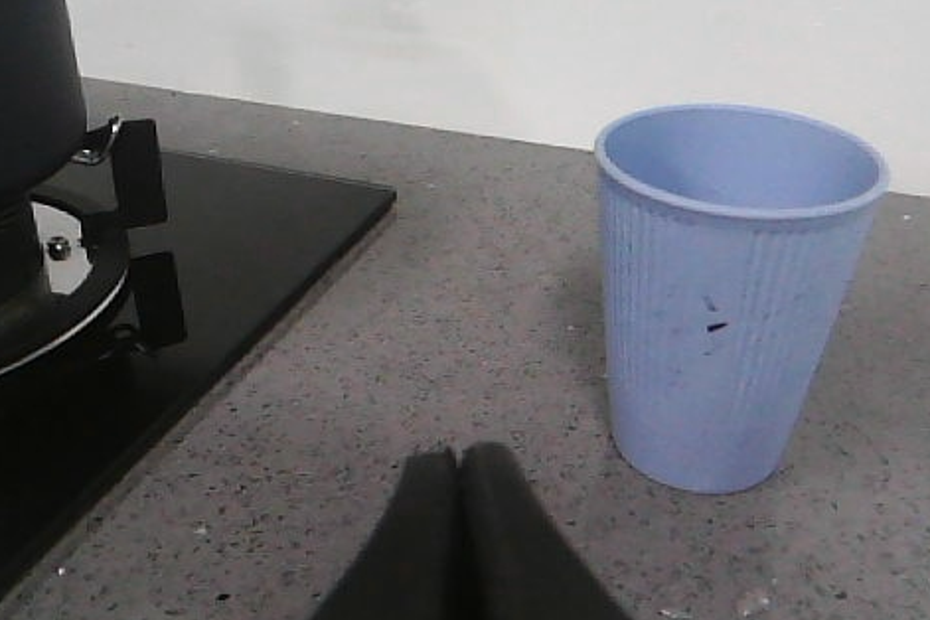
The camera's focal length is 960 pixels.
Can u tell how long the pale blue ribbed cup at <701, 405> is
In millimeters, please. 121 millimeters
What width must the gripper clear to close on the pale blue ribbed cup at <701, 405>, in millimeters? 68 millimeters
